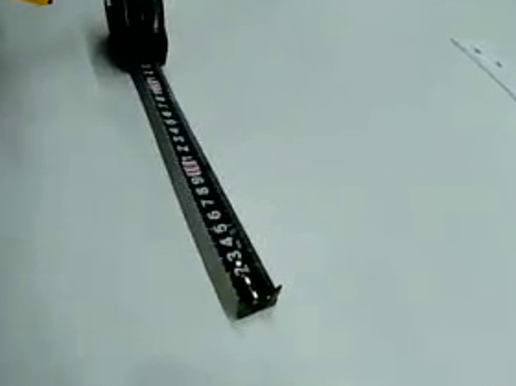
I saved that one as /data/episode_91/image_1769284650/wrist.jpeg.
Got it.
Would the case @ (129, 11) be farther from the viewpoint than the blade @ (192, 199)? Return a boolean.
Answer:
True
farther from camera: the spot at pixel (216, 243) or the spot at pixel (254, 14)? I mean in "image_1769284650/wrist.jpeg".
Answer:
The spot at pixel (254, 14) is the more distant one.
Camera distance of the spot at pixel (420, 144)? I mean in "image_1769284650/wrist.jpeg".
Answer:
Roughly 304 mm.
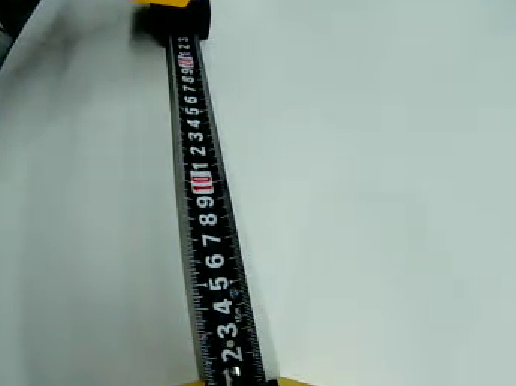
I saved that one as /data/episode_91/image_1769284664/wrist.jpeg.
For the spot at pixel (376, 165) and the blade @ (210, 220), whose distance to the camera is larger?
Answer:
It's the spot at pixel (376, 165).
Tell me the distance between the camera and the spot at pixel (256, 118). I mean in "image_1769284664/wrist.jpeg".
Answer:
Roughly 187 mm.
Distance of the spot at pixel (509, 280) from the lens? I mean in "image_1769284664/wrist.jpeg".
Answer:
That's 147 mm.
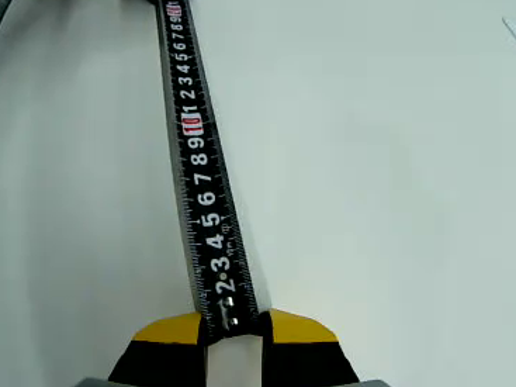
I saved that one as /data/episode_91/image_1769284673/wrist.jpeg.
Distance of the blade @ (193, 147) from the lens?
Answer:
It's roughly 131 mm from the lens.
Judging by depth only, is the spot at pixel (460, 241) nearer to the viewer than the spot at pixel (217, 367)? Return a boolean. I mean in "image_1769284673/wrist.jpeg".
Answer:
False
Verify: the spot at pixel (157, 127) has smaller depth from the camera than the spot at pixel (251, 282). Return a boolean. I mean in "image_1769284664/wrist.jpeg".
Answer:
False
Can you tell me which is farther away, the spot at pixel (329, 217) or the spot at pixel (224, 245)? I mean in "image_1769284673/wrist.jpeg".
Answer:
The spot at pixel (329, 217) is further away.
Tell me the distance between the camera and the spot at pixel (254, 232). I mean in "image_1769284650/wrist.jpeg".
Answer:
Estimated at 240 mm.
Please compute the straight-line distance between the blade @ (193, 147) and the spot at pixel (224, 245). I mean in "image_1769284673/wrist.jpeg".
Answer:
Roughly 46 mm in a straight line.
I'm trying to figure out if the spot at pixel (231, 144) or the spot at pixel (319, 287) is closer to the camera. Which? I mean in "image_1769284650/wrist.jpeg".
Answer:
The closer one is the spot at pixel (319, 287).
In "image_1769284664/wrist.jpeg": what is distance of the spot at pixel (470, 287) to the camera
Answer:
About 145 mm.
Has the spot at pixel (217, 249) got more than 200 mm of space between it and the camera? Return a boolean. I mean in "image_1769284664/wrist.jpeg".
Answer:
False
